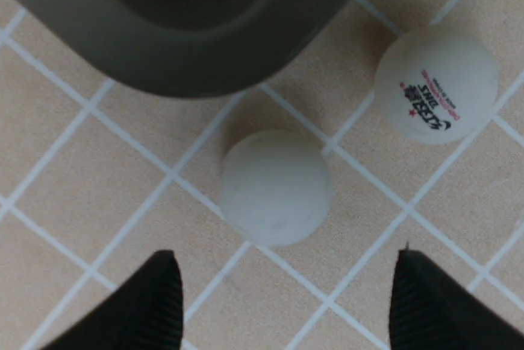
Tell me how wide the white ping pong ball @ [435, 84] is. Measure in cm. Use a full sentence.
Width-wise, the white ping pong ball @ [435, 84] comes in at 3.9 centimetres.
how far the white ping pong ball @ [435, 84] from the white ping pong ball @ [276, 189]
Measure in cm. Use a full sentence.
Between the white ping pong ball @ [435, 84] and the white ping pong ball @ [276, 189], the distance is 6.0 centimetres.
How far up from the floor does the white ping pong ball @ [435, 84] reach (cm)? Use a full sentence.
As it sits, the white ping pong ball @ [435, 84] is 3.9 centimetres tall.
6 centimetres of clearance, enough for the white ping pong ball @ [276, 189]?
yes
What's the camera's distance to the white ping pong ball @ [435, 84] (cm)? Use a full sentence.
Looking through the camera, the white ping pong ball @ [435, 84] is about 17.1 centimetres away.
